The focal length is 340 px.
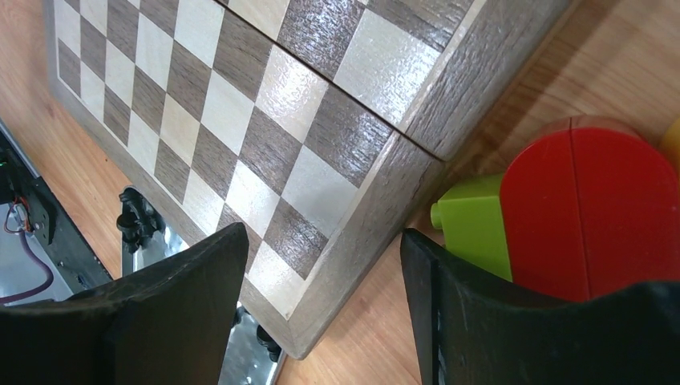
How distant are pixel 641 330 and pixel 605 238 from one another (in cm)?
6.8

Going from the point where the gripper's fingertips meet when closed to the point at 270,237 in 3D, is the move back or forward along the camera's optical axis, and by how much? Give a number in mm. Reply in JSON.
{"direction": "forward", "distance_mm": 25}

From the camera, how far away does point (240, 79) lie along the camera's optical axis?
15.7cm

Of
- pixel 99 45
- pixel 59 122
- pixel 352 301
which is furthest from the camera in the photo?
pixel 59 122

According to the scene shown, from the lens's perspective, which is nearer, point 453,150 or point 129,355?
point 129,355

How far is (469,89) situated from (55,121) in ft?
1.331

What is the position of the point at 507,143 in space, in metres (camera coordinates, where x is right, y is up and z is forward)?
(0.062, 0.017, 0.124)

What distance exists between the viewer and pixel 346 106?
13.2 cm

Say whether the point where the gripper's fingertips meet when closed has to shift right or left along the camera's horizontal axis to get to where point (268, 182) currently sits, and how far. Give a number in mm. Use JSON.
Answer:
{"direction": "left", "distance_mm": 27}

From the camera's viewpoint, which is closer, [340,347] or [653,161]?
[653,161]

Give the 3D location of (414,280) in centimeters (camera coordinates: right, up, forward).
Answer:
(2.8, -3.2, 12.1)

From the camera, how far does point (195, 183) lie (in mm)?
192

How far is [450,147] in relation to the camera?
11.4cm

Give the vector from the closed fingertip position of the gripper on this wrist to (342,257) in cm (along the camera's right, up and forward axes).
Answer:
(0.8, -1.2, 0.3)

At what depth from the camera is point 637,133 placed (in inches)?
3.56

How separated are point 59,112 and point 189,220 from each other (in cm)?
24.3

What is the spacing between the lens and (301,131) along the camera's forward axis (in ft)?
0.479

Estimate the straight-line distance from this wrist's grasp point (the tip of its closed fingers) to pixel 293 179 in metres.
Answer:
0.027

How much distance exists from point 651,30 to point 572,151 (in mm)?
43

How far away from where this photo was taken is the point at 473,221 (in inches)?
4.33

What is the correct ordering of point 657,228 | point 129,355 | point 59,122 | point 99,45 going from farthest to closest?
point 59,122 → point 99,45 → point 657,228 → point 129,355

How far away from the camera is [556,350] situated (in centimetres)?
4.9

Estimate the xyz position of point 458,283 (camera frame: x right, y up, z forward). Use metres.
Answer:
(0.029, -0.022, 0.082)

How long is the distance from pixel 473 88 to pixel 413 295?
0.073 m

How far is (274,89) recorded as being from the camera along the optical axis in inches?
5.83

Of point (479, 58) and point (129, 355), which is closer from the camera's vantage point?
point (129, 355)

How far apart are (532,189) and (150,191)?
0.217m
